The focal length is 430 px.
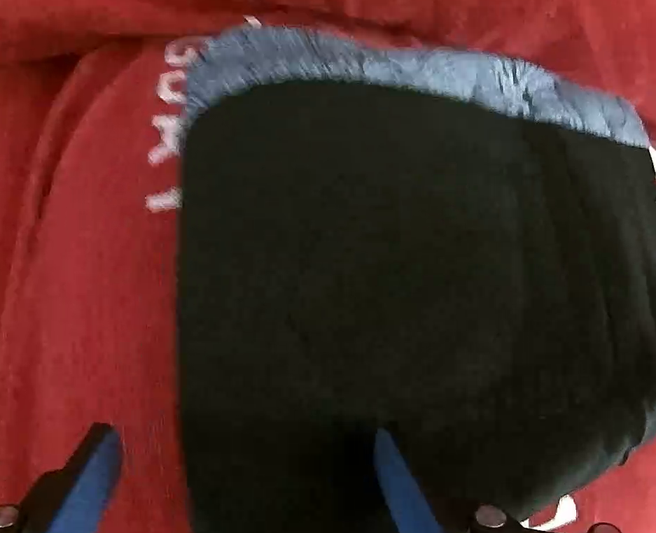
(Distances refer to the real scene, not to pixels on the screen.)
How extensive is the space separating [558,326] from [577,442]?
1.73 inches

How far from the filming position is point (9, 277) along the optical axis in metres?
0.175

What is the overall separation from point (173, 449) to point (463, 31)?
1.037ft

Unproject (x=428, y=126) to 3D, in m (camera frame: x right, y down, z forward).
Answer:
(0.041, -0.055, 0.162)

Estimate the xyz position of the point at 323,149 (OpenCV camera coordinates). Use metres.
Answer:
(-0.001, -0.042, 0.151)

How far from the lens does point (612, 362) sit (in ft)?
0.480

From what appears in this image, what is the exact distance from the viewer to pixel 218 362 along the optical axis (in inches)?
4.96

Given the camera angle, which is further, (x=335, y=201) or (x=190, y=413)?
(x=335, y=201)

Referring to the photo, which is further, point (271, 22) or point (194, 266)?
point (271, 22)

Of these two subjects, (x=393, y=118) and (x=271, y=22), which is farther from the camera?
(x=271, y=22)

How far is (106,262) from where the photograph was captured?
180 millimetres

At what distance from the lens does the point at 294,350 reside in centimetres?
12.9

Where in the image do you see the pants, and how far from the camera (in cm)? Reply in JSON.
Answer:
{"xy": [418, 293], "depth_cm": 14.0}

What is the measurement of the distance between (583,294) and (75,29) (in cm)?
28.9

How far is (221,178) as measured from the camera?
0.487ft

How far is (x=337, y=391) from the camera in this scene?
125mm

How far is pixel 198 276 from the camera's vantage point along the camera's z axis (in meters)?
0.137

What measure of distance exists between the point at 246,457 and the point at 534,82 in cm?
21.0
